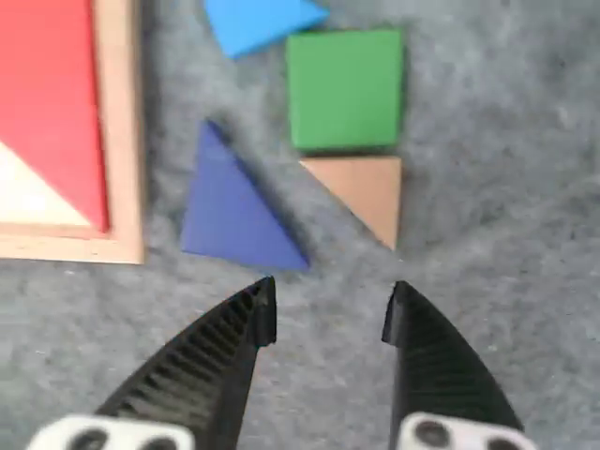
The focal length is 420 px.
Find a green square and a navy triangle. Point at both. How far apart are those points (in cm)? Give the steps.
Green square: pixel (344, 90), depth ≈ 13.2 cm
Navy triangle: pixel (231, 211), depth ≈ 14.5 cm
Difference across the image ≈ 5.3 cm
Depth difference = 14.5 - 13.2 = 1.3 cm
Total distance = √(difference across the image² + depth difference²) = √(5.3² + 1.3²) = 5.5 cm
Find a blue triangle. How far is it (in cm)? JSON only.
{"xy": [259, 22], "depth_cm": 12.6}
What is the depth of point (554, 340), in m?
0.172
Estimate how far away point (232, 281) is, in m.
0.164
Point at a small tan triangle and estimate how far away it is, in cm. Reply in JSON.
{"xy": [365, 192], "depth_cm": 14.5}
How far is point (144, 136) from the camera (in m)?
0.145
